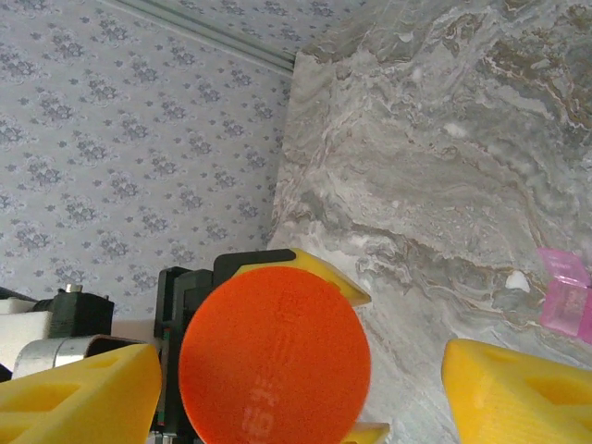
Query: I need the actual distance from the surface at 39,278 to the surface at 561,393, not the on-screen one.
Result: around 753 mm
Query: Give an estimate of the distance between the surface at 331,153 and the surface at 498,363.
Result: around 562 mm
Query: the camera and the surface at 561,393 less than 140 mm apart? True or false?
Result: true
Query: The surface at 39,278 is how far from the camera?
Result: around 626 mm
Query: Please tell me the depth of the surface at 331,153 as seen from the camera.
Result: around 618 mm
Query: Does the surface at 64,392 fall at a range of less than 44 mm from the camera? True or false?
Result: false
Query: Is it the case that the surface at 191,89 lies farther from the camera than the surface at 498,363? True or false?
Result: true
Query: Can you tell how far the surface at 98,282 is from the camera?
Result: around 673 mm
